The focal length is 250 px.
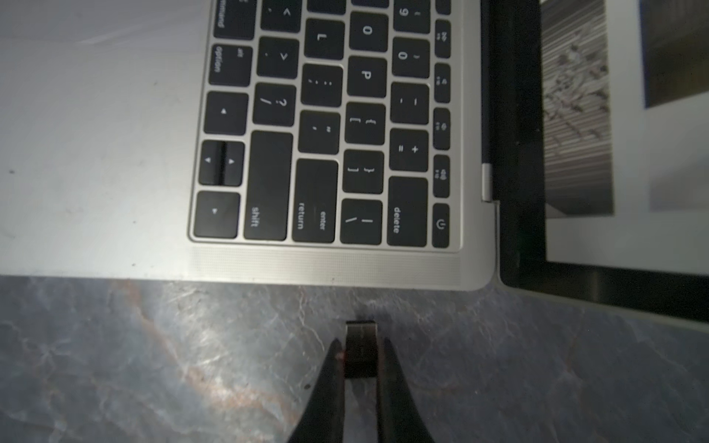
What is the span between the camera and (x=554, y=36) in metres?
0.09

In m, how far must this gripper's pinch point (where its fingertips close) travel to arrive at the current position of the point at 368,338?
0.008

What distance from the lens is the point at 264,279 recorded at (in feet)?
0.31

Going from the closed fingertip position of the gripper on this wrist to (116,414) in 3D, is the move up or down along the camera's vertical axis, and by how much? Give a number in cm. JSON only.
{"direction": "down", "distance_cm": 2.1}

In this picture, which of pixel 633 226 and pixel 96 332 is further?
pixel 96 332

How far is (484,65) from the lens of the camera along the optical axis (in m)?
0.10

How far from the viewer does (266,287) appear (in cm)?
10.2

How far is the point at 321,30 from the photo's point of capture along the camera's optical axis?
0.333ft

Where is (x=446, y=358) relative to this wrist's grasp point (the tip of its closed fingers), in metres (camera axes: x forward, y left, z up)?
(0.010, -0.038, -0.006)

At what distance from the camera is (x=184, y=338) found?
9.9cm

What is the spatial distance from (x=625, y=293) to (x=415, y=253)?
0.06 metres

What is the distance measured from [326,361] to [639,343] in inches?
5.51

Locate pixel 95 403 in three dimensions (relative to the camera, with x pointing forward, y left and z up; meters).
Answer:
(0.095, 0.100, -0.067)

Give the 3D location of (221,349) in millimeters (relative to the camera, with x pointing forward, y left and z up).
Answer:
(100, 54, -50)

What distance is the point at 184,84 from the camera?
9.6 cm

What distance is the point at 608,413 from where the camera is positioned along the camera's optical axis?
10.8cm

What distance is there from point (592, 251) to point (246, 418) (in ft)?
0.44

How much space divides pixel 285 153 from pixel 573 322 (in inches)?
5.57

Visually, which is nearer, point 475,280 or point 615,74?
point 615,74

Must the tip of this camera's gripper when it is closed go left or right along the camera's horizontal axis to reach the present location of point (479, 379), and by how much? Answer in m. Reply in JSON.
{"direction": "right", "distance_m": 0.051}

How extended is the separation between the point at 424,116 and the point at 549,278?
0.07 metres

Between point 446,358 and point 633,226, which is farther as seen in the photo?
point 446,358

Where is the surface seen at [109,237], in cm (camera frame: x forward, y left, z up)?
(9.2, 9.2, -0.8)

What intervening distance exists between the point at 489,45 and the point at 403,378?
12.6 cm

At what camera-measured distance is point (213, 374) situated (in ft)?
0.32
